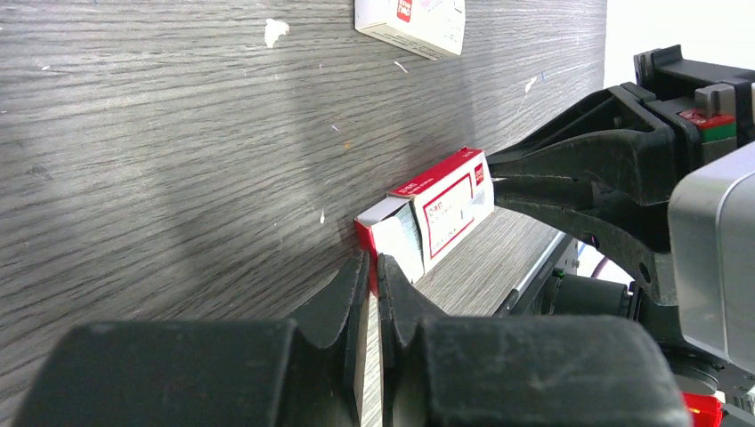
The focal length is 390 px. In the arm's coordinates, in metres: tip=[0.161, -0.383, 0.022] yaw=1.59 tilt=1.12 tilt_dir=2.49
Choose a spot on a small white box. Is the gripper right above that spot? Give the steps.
Small white box: at (418, 24)
Spot straight below the gripper: (370, 262)
Offset right in the picture ≈ 0.014 m
Offset up in the picture ≈ 0.090 m
Picture right, in the arm's axes = (cos(yaw), sin(yaw)) = (cos(1.59), sin(1.59)) = (-0.019, 1.000)
Picture up, in the arm's axes = (-sin(yaw), cos(yaw)) = (-1.000, -0.019)
Move = offset right · picture right + offset up · picture up = 0.014 · (-0.019, 1.000) + 0.090 · (-1.000, -0.019) = (-0.090, 0.012) m
New position = tip + move = (0.161, -0.383) + (-0.090, 0.012) = (0.071, -0.371) m
Distance to move = √((-0.090)² + 0.012²) = 0.091 m
Lined up (within 0.02 m)? 0.091 ≥ 0.02, so no
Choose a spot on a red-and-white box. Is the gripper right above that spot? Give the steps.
Red-and-white box: at (415, 226)
Spot straight below the gripper: (370, 262)
Offset right in the picture ≈ 0.021 m
Offset up in the picture ≈ 0.013 m
Picture right, in the arm's axes = (cos(yaw), sin(yaw)) = (cos(1.59), sin(1.59)) = (-0.019, 1.000)
Picture up, in the arm's axes = (-sin(yaw), cos(yaw)) = (-1.000, -0.019)
Move = offset right · picture right + offset up · picture up = 0.021 · (-0.019, 1.000) + 0.013 · (-1.000, -0.019) = (-0.013, 0.021) m
New position = tip + move = (0.161, -0.383) + (-0.013, 0.021) = (0.148, -0.362) m
Distance to move = √((-0.013)² + 0.021²) = 0.025 m
Lined up (within 0.02 m)? 0.025 ≥ 0.02, so no
